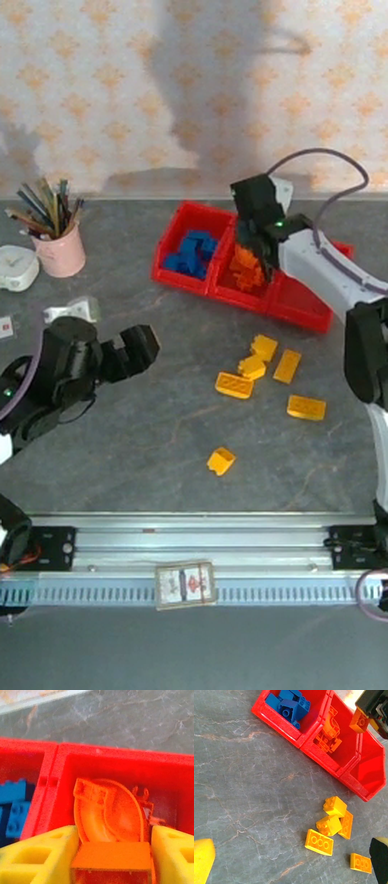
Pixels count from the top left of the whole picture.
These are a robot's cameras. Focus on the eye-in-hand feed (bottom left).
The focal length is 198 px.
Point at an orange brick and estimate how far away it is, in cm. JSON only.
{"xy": [110, 858], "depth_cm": 8.0}
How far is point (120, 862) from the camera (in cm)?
7.7
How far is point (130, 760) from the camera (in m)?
0.154
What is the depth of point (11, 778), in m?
0.244
